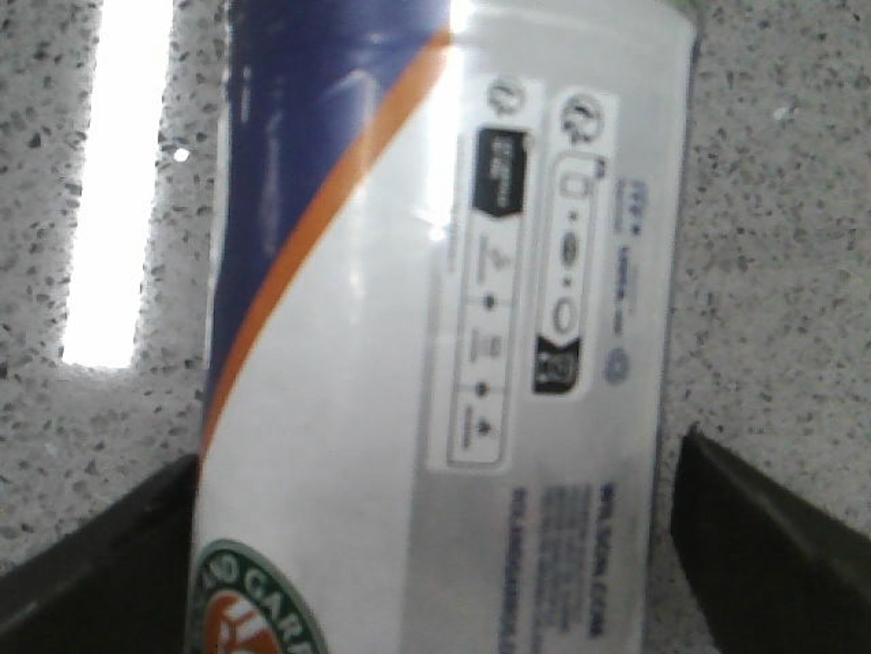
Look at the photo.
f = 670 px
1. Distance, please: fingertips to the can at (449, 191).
approximately 6.1cm
